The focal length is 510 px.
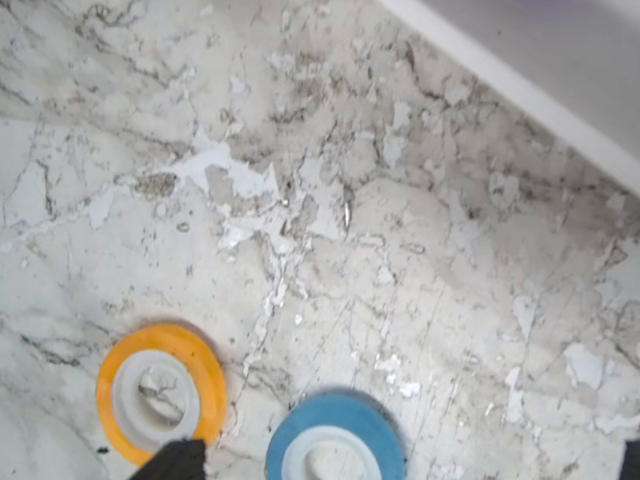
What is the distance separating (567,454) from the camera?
0.179 meters

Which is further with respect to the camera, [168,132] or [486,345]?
[168,132]

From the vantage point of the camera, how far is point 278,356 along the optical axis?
0.211 meters

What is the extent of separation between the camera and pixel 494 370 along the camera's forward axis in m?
0.184

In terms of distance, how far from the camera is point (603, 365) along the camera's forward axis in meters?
0.170

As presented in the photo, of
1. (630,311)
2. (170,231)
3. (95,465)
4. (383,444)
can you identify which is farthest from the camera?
(95,465)

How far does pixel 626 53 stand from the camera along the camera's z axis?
150mm

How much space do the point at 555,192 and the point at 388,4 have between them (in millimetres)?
93

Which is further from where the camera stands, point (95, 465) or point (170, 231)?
point (95, 465)

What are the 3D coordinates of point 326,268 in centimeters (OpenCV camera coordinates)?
(0.4, 0.9, 19.9)

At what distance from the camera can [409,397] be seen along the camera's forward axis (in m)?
0.196

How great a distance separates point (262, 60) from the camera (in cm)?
19.5

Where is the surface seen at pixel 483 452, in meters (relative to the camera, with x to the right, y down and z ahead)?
(0.062, 0.073, 0.190)

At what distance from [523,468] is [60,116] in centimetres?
22.6

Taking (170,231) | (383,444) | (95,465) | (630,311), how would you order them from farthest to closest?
(95,465) > (170,231) > (383,444) > (630,311)

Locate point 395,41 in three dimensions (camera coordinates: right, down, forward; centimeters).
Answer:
(2.8, -6.8, 17.7)

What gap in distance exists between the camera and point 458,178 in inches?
6.98

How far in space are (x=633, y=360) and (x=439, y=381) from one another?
0.069 metres

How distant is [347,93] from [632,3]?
10.2cm

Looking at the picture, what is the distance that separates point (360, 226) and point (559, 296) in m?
0.076

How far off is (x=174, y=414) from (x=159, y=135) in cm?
10.8

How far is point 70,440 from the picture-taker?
0.250m

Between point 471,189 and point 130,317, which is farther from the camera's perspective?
point 130,317
